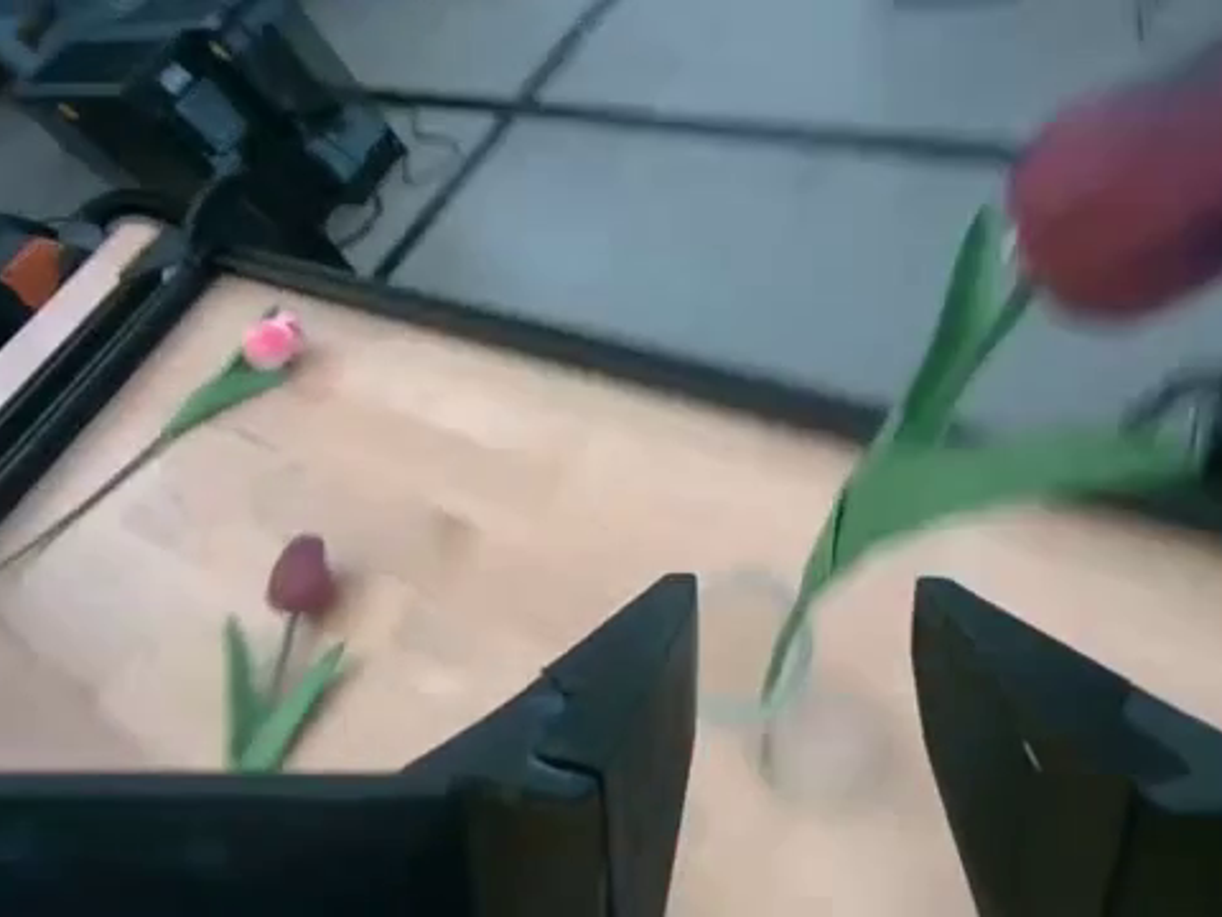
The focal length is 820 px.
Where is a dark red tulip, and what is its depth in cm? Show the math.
Pixel: (304, 589)
Edges: (302, 536), (302, 615)
Size in pixels = 615 - 536 = 79 px
Physical size ≈ 4.4 cm
Distance = focal length × physical size / size in pixels = 820 × 4.4 / 79 = 45.7 cm
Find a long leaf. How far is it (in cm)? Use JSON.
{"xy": [286, 722], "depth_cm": 44.1}
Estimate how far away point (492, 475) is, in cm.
49.3
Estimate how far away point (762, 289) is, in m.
1.655
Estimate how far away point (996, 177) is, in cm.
163.6
